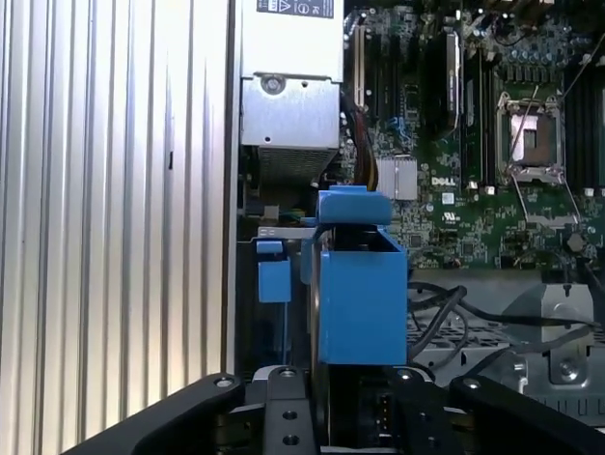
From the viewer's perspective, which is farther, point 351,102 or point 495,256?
point 495,256

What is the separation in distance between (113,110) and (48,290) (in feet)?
0.632

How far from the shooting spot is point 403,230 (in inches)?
15.57

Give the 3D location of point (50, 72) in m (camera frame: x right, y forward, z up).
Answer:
(-0.257, 0.390, 0.158)

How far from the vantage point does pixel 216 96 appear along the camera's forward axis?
0.411 metres

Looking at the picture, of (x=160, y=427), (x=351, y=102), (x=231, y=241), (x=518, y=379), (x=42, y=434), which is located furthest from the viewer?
(x=42, y=434)

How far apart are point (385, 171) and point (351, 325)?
0.311 m

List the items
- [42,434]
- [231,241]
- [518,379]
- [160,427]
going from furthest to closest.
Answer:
[42,434] > [518,379] > [231,241] > [160,427]

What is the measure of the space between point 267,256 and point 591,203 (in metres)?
0.384

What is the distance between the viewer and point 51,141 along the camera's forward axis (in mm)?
385

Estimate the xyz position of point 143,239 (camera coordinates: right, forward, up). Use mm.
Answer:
(-163, 392, -12)

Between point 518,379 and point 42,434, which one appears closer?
point 518,379

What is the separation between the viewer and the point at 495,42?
41.4 centimetres

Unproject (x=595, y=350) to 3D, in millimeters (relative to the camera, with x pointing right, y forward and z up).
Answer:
(255, 326, -107)

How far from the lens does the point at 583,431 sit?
0.079m

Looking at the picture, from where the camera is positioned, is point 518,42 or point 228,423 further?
point 518,42

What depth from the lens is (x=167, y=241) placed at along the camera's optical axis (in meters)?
0.395

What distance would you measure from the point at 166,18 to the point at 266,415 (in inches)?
17.25

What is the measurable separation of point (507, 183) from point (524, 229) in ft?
0.178

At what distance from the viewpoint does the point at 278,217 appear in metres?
0.306

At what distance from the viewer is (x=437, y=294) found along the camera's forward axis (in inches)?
16.05

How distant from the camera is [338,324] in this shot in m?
0.096

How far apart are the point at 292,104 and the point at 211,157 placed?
0.612 ft
